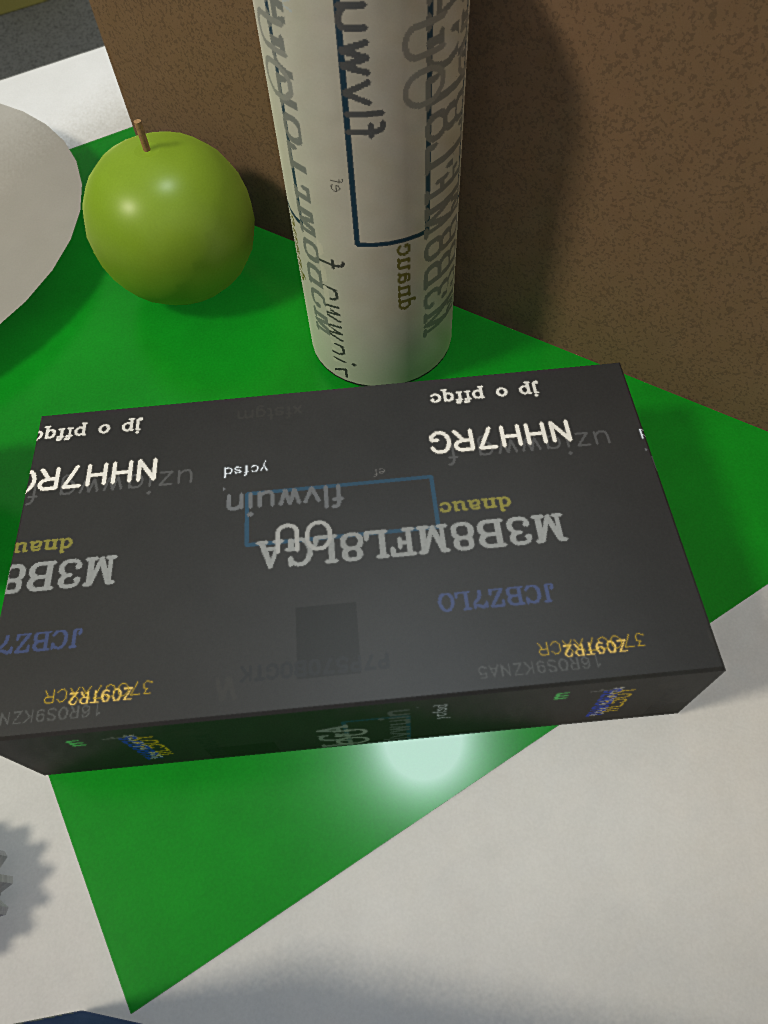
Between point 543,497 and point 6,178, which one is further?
point 6,178

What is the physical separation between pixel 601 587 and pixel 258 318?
0.178 metres

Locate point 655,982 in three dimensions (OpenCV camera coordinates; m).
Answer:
(0.064, 0.111, 0.168)

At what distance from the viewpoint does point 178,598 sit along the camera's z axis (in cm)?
18.2

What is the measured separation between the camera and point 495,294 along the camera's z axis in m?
0.269

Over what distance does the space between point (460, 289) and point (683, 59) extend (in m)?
0.113

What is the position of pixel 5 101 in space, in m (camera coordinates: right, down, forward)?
(-0.200, -0.217, 0.378)

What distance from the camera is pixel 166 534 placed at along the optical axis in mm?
192

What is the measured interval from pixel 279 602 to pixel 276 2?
13.8 cm

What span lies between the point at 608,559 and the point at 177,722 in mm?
113

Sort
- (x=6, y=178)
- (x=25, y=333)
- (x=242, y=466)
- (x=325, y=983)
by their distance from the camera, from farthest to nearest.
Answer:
(x=6, y=178), (x=25, y=333), (x=242, y=466), (x=325, y=983)

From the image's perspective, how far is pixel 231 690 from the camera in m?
0.169

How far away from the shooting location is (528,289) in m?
0.259

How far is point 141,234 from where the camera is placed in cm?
24.8

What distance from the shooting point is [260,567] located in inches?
7.31

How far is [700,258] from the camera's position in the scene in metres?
0.213

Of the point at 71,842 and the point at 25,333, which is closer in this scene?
the point at 71,842
